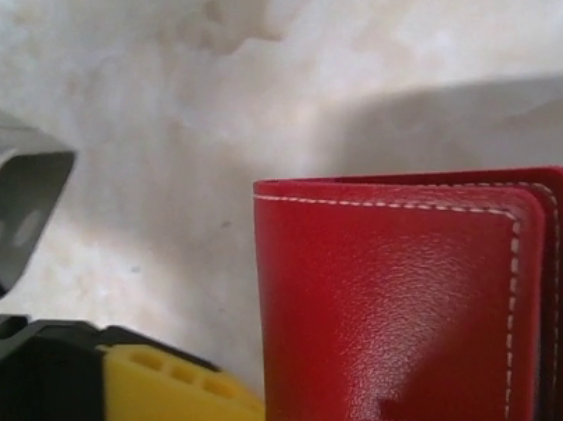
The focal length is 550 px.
<question>Depth check: is the surface at (289, 309) in front of the surface at (431, 242) from the camera's point of view?</question>
<answer>nope</answer>
<question>what is distance of the surface at (175, 178) to the camera
[cm]</question>
<answer>22.3 centimetres</answer>
<question>farther from camera: the surface at (178, 196) than the surface at (419, 407)?</question>
<answer>yep</answer>
<question>Tell me the distance from the camera to the surface at (424, 6). [cm]</question>
<answer>13.1 centimetres</answer>
<question>In this picture, how far from the camera is the surface at (458, 167)? [cm]</question>
<answer>12.5 centimetres</answer>
<question>how far is it the surface at (289, 309) to the surface at (424, 6)
[cm]</question>
<answer>7.8 centimetres</answer>
